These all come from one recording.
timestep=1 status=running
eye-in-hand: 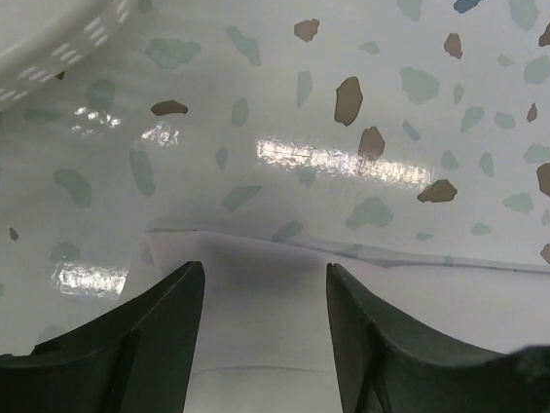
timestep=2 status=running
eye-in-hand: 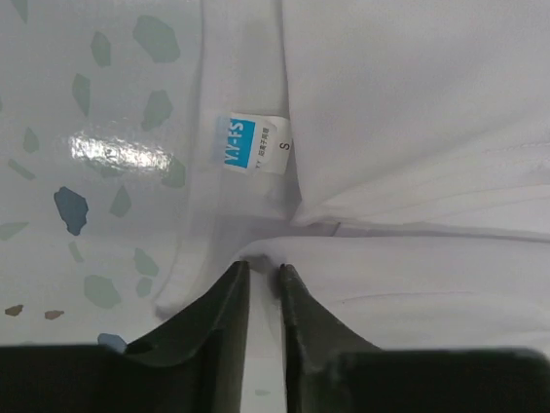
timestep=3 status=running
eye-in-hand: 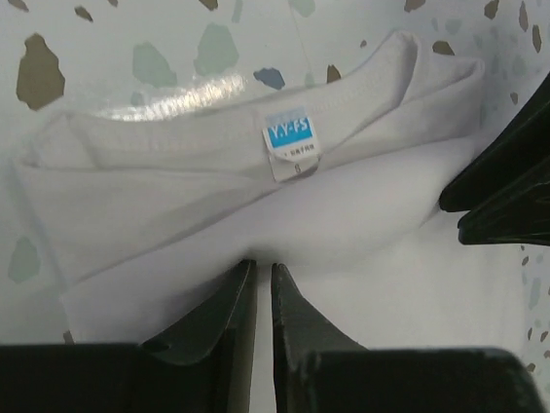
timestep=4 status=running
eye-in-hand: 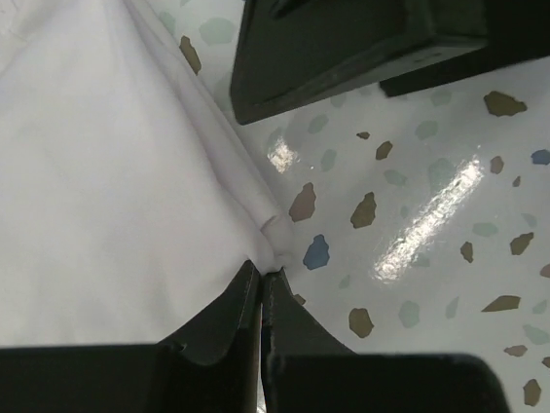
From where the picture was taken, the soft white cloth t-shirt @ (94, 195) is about 19.4 cm away.
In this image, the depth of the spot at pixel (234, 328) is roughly 8.3 cm.
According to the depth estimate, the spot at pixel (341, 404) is 3.0 cm from the camera.
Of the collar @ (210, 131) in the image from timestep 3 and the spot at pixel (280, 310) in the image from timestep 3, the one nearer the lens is the spot at pixel (280, 310) in the image from timestep 3.
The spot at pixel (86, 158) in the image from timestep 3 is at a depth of 13.8 cm.
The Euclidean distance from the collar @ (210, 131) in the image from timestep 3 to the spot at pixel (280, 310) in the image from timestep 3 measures 9.4 cm.
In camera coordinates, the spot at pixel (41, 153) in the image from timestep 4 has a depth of 19.9 cm.
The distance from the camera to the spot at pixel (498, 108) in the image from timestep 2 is 15.7 cm.
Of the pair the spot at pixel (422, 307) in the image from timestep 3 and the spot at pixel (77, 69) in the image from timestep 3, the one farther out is the spot at pixel (422, 307) in the image from timestep 3.
